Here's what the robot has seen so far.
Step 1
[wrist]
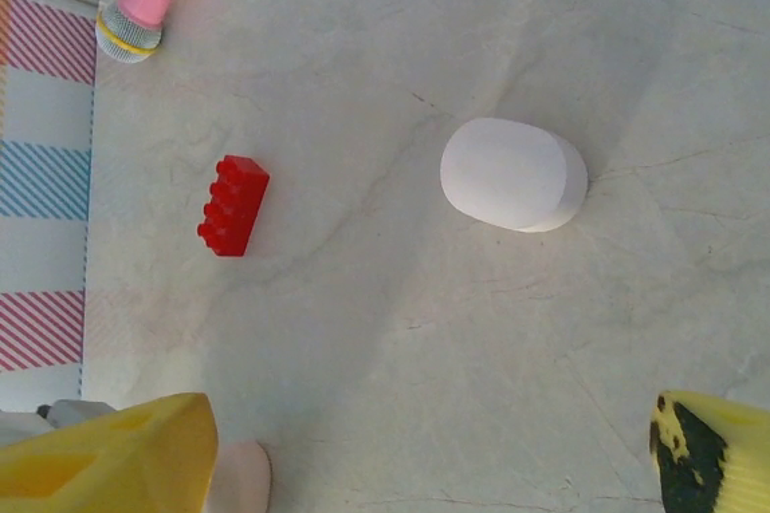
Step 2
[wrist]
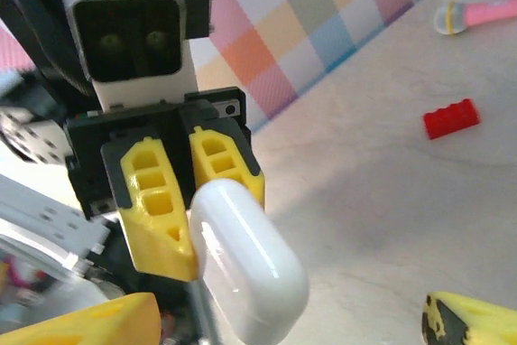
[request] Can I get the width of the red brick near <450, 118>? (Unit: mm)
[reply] 34 mm
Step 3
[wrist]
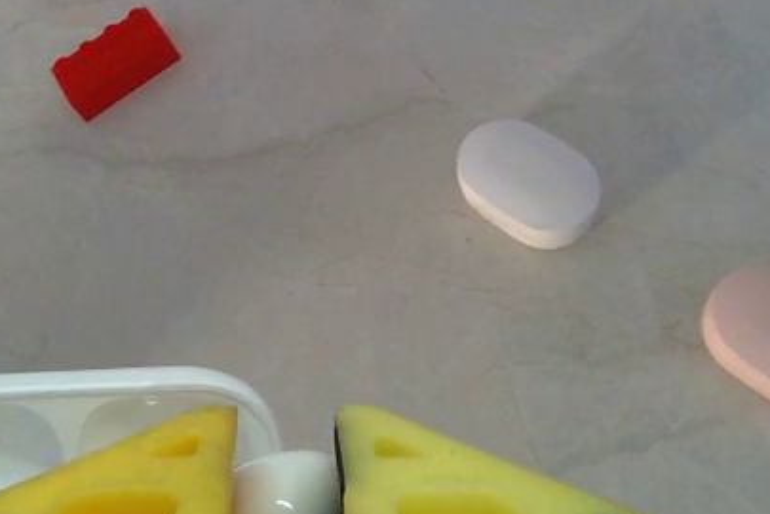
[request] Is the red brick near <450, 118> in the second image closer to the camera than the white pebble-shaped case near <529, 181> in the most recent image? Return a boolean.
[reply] false
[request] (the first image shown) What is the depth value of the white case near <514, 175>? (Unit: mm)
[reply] 198 mm
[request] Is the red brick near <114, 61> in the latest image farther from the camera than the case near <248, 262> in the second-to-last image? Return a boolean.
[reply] true
